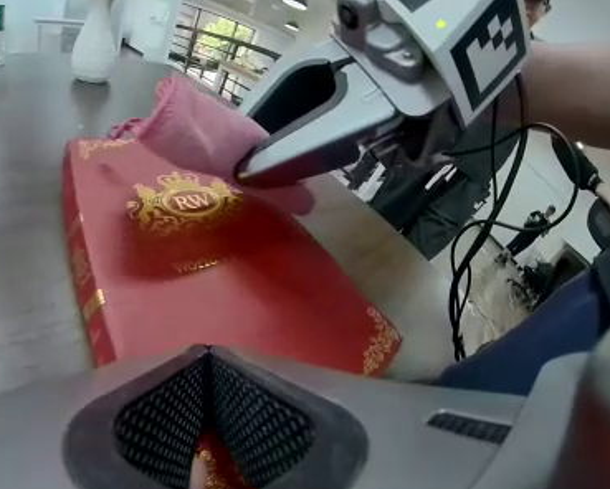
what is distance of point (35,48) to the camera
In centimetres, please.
143.1 centimetres.
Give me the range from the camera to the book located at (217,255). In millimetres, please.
154 millimetres.
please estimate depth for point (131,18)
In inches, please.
114.6 inches.
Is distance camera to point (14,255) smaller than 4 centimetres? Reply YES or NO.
NO.
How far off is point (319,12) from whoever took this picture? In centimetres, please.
416.5 centimetres.
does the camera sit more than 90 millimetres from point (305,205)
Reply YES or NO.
YES.
